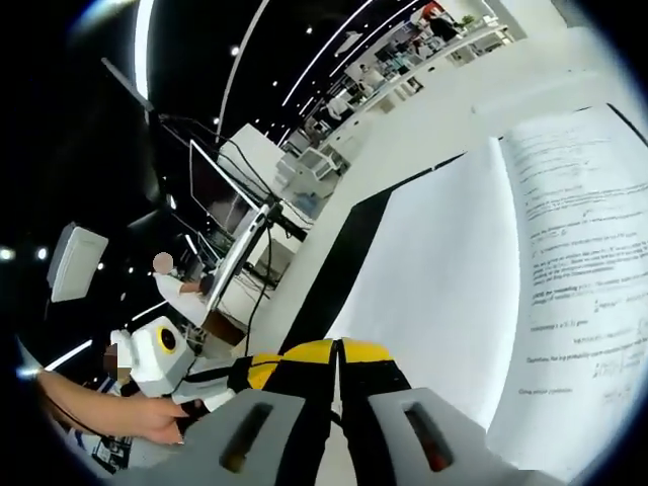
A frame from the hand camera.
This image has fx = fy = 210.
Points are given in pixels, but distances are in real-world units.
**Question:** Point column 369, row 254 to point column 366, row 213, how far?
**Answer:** Just about 110 millimetres.

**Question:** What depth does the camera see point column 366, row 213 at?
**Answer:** 352 millimetres or so.

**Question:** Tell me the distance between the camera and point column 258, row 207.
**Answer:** 451 millimetres or so.

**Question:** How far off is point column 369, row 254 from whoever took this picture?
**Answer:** It's about 265 millimetres away.

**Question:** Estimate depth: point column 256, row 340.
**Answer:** 389 millimetres or so.

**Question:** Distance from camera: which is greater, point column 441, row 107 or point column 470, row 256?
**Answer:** Probably point column 441, row 107.

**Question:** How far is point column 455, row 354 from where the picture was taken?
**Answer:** 103 millimetres from the camera.

